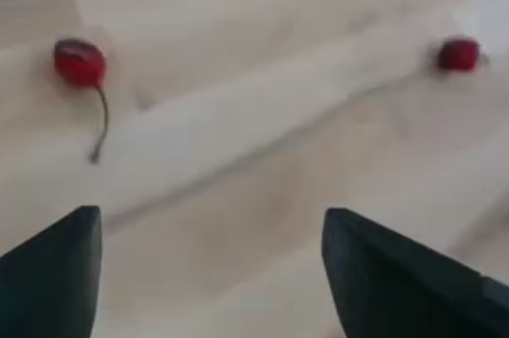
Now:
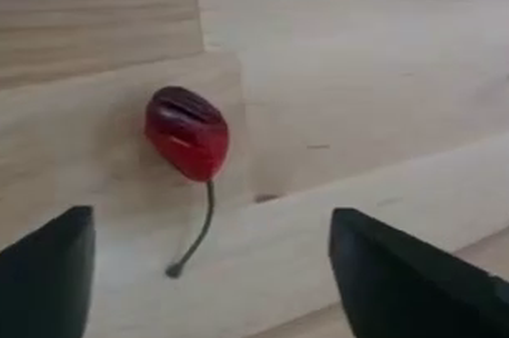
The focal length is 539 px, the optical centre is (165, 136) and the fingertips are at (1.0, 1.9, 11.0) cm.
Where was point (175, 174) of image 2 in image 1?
[79, 94]
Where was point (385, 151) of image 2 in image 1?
[220, 73]
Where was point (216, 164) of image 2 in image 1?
[102, 75]
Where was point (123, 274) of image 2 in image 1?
[58, 160]
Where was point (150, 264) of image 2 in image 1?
[74, 152]
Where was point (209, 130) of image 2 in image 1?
[96, 55]
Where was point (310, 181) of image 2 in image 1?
[174, 95]
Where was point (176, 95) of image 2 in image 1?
[71, 41]
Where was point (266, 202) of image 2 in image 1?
[146, 111]
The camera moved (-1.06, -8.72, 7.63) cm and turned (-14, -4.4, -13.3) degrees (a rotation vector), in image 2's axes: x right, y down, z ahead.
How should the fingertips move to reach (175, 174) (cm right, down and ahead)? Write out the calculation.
In image 1: (79, 94)
Lens distortion: small
With the camera's turn undone = (79, 94) rotated by (14, 4.4, 13.3) degrees = (146, -57)
Shift in y = -57 - 174 = -231 px
Pixels from centre = -57 - 136 = -193 px
Depth = (focal length * move down - pixels from centre * move ahead) / shift = (539 * (-8.72) - (-193) * 7.63) / (-231) = (-4700.08 - (-1472.59)) / (-231) = -3227.49 / (-231) = 14.0 cm
Right of the camera = (x - centre x) * depth / focal length = (175 - 165) * 14.0 / 539 = 0.3 cm
Down from the camera = (y - centre y) * depth / focal length = (174 - 136) * 14.0 / 539 = 1.0 cm
Offset = (right, down, depth) - fingertips = (0.3, 1.0, 14.0) - (1.0, 1.9, 11.0) = (-0.7, -0.9, 3.0) cm
Would the fingertips close on that exact spot? no
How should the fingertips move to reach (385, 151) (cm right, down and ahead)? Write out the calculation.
In image 1: (220, 73)
Lens distortion: small
With the camera's turn undone = (220, 73) rotated by (14, 4.4, 13.3) degrees = (297, -47)
Shift in y = -47 - 151 = -198 px
Pixels from centre = -47 - 136 = -183 px
Depth = (focal length * move down - pixels from centre * move ahead) / shift = (539 * (-8.72) - (-183) * 7.63) / (-198) = (-4700.08 - (-1396.29)) / (-198) = -3303.79 / (-198) = 16.7 cm
Right of the camera = (x - centre x) * depth / focal length = (385 - 165) * 16.7 / 539 = 6.8 cm
Down from the camera = (y - centre y) * depth / focal length = (151 - 136) * 16.7 / 539 = 0.5 cm
Offset = (right, down, depth) - fingertips = (6.8, 0.5, 16.7) - (1.0, 1.9, 11.0) = (5.8, -1.4, 5.7) cm
Would the fingertips close on that exact spot? no
